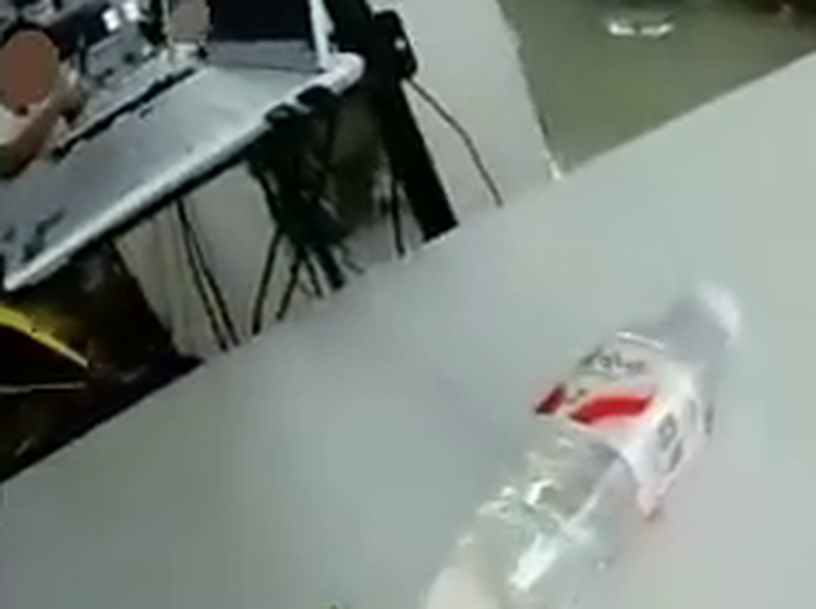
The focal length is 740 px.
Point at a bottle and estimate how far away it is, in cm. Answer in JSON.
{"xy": [628, 414], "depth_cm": 25.5}
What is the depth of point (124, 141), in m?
0.55
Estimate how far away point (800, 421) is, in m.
0.28
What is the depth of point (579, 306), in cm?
40.9
